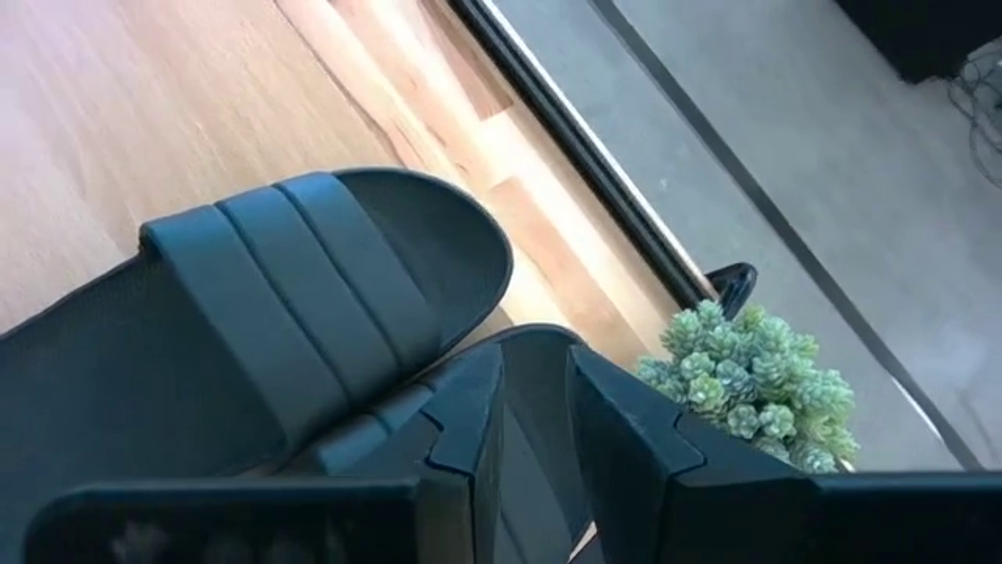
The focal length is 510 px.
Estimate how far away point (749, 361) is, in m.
0.33
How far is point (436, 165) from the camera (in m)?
0.43
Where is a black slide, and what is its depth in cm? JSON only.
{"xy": [304, 289], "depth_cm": 17.7}
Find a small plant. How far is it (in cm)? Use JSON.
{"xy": [742, 376], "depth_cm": 31.2}
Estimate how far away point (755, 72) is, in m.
1.89
